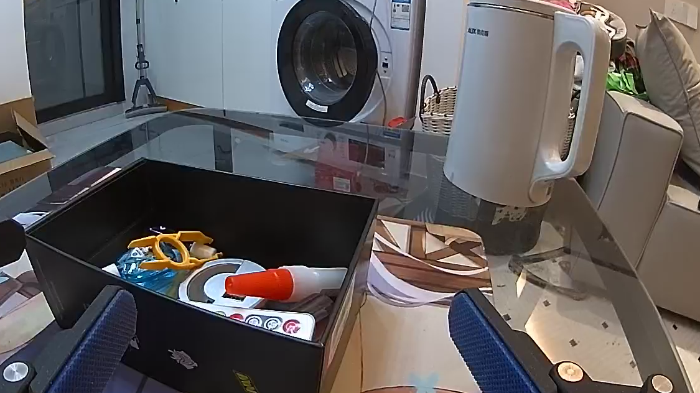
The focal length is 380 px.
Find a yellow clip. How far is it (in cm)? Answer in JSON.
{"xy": [180, 238], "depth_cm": 25.3}
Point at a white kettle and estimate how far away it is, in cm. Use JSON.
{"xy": [522, 45], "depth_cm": 30.9}
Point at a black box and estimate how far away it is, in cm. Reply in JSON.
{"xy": [273, 379], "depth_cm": 13.7}
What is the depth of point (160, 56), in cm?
213.4
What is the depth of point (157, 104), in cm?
229.5
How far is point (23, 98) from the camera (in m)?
1.21
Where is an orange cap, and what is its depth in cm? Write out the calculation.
Position in the image: (273, 283)
Endpoints: (225, 284), (293, 284)
Size in pixels = 293 - 225 = 68 px
Real size: about 3.8 cm
Distance from the camera = focal length * real size / size in pixels = 380 * 3.8 / 68 = 21.2 cm
